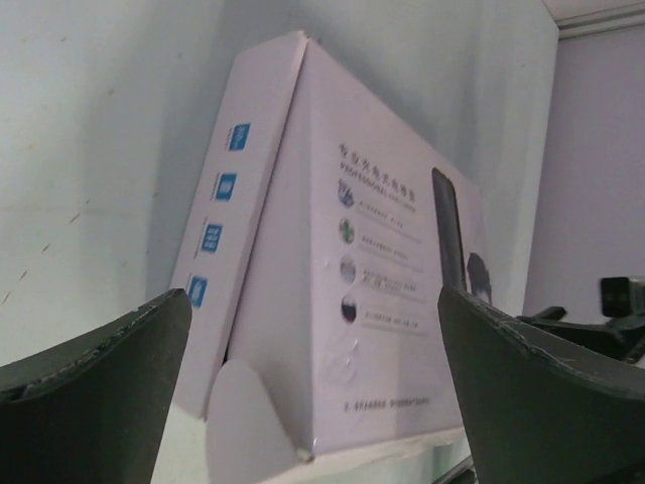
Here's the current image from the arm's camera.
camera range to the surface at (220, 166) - 0.246 meters.
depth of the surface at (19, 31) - 0.185 meters.
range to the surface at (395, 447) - 0.219 meters.
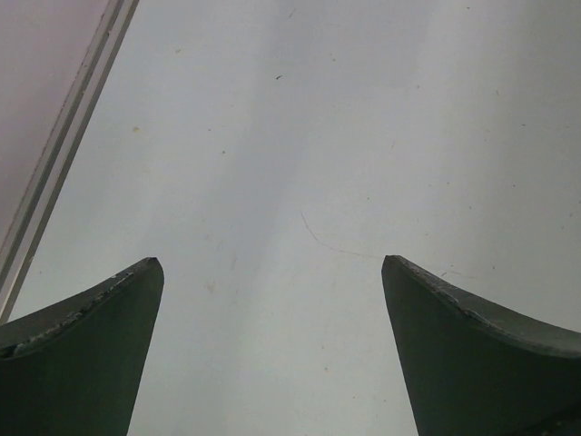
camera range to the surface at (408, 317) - 0.122 meters.
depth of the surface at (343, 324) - 0.340 meters.
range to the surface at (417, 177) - 0.367 meters.
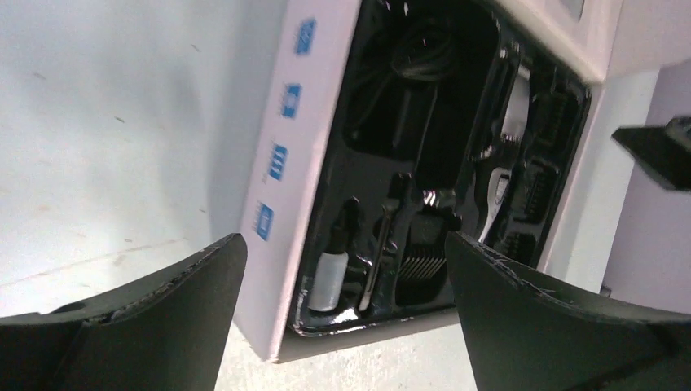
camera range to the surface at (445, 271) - 0.246 meters.
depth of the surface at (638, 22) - 0.282 meters.
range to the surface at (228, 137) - 0.181 meters.
